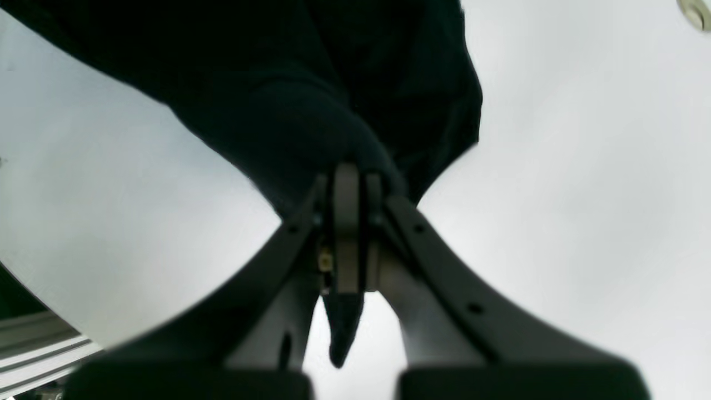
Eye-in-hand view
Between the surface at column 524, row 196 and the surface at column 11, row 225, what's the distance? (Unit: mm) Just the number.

541

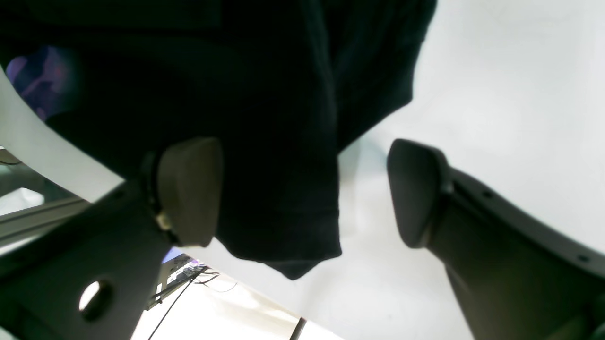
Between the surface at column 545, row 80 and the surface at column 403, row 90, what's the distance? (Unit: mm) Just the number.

49

